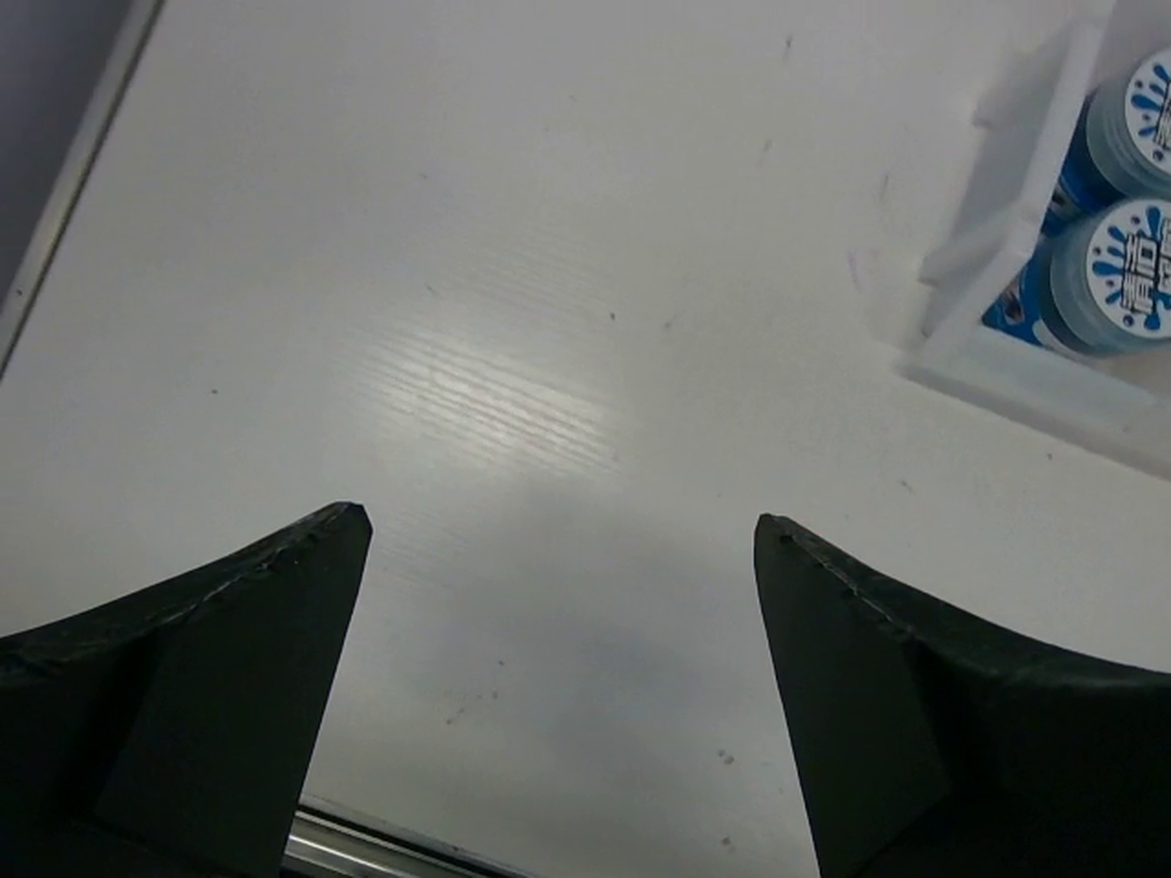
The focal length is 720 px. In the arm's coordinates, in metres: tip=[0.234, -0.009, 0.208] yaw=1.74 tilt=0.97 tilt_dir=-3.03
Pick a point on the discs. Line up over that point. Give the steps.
Discs: at (1120, 275)
Spot straight below the gripper: (540, 514)
Gap right in the image ≈ 0.235 m
Gap up in the image ≈ 0.099 m
Image right, in the arm's axes = (cos(yaw), sin(yaw)) = (cos(1.74), sin(1.74)) = (-0.168, 0.986)
Image up, in the arm's axes = (-sin(yaw), cos(yaw)) = (-0.986, -0.168)
Move = gap right × image right + gap up × image up = 0.235 × (-0.168, 0.986) + 0.099 × (-0.986, -0.168) = (-0.137, 0.215) m
Goal = tip + move = (0.234, -0.009) + (-0.137, 0.215) = (0.097, 0.206) m
Length of the move = √((-0.137)² + 0.215²) = 0.255 m
Lined up before moving (within 0.02 m)? 0.255 ≥ 0.02, so no
